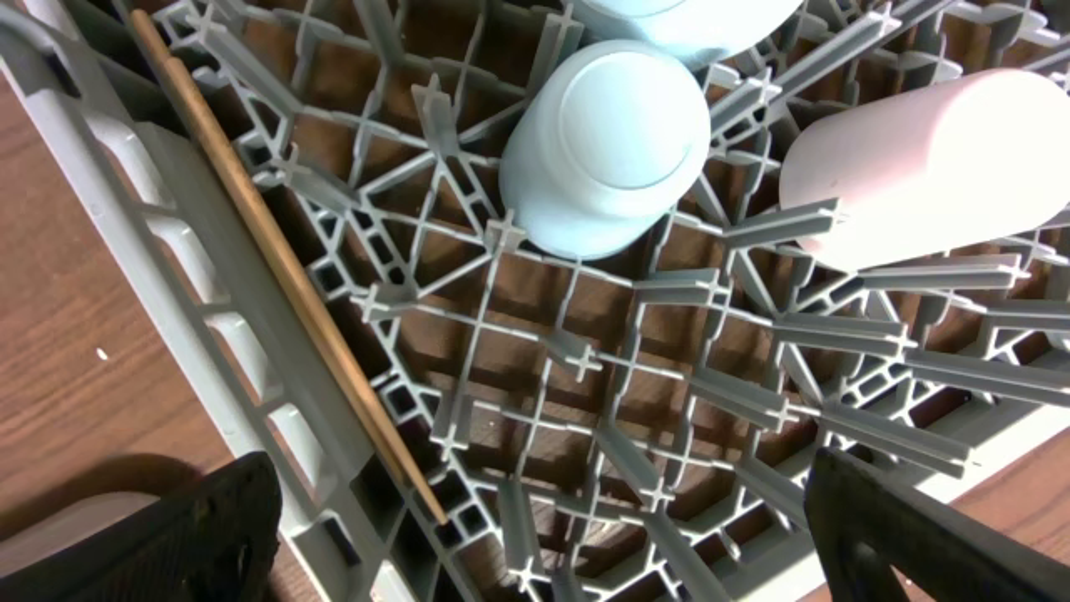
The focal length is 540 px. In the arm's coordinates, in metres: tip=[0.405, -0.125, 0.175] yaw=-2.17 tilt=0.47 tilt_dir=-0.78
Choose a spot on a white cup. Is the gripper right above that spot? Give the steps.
White cup: at (604, 158)
Going straight down, the gripper lands at: (498, 380)
Error right in the image ≈ 0.029 m
Error up in the image ≈ 0.082 m
Image right, in the arm's axes = (cos(yaw), sin(yaw)) = (cos(-2.17), sin(-2.17)) = (-0.564, -0.826)
Image up, in the arm's axes = (-sin(yaw), cos(yaw)) = (0.826, -0.564)
Move = error right × image right + error up × image up = 0.029 × (-0.564, -0.826) + 0.082 × (0.826, -0.564) = (0.051, -0.070) m
Target = tip + move = (0.405, -0.125) + (0.051, -0.070) = (0.456, -0.195) m
Length of the move = √(0.051² + (-0.070)²) = 0.087 m
Lined up (within 0.02 m)? 0.087 ≥ 0.02, so no
